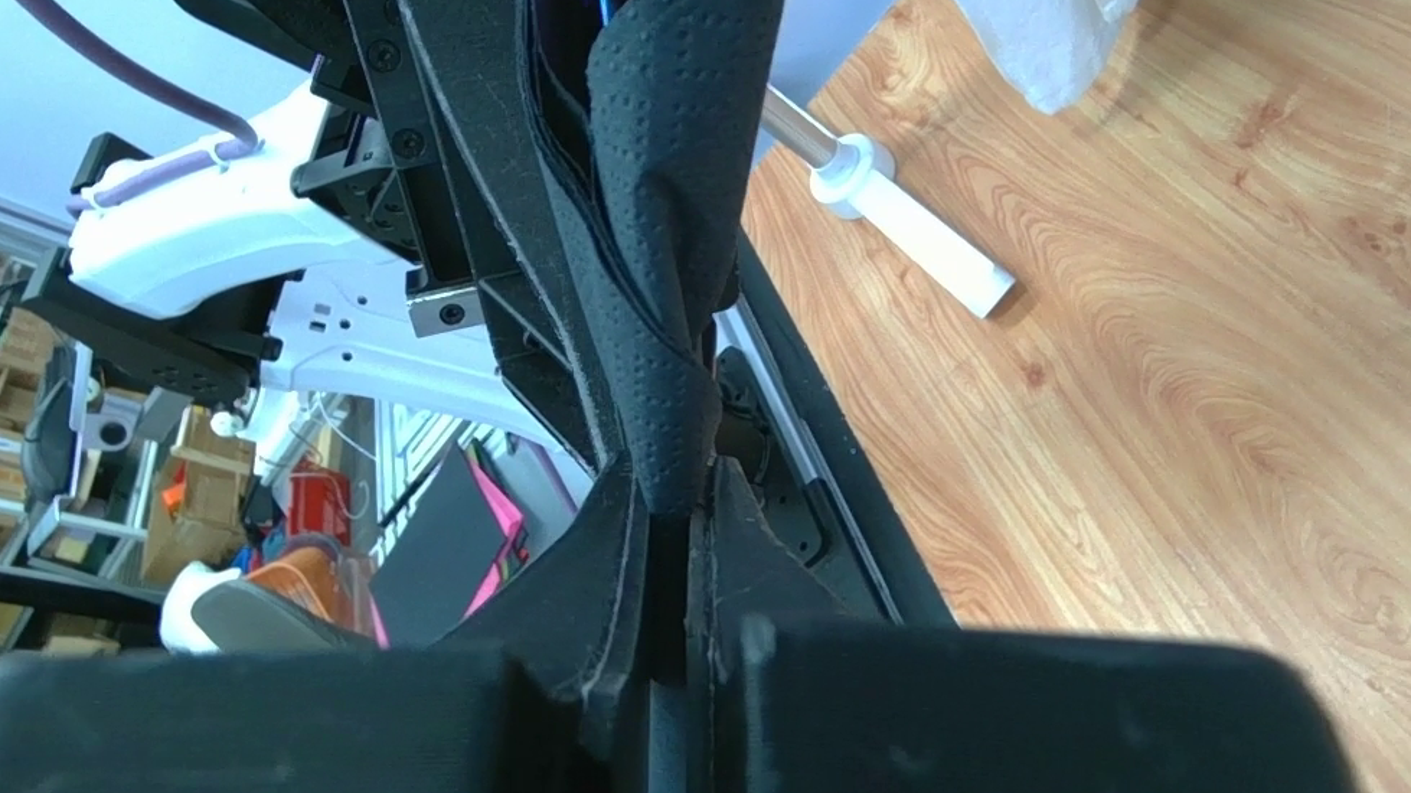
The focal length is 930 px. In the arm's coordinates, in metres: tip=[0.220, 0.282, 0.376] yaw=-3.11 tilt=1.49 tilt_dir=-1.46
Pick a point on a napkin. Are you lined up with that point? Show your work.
Napkin: pixel (669, 193)
Spot straight below the gripper: (1362, 751)
Offset right in the picture ≈ 0.042 m (as if seen from straight overhead; perspective puts the point's pixel left of the landing spot)
Offset up in the picture ≈ 0.006 m
Picture right, in the arm's axes = (cos(yaw), sin(yaw)) = (cos(-3.11), sin(-3.11)) = (-1.000, -0.032)
Picture up, in the arm's axes = (-sin(yaw), cos(yaw)) = (0.032, -1.000)
Move = offset right · picture right + offset up · picture up = 0.042 · (-1.000, -0.032) + 0.006 · (0.032, -1.000) = (-0.042, -0.007) m
Goal = tip + move = (0.220, 0.282) + (-0.042, -0.007) = (0.178, 0.275) m
Length of the move = √((-0.042)² + (-0.007)²) = 0.043 m
Lined up (within 0.02 m)? 0.043 ≥ 0.02, so no
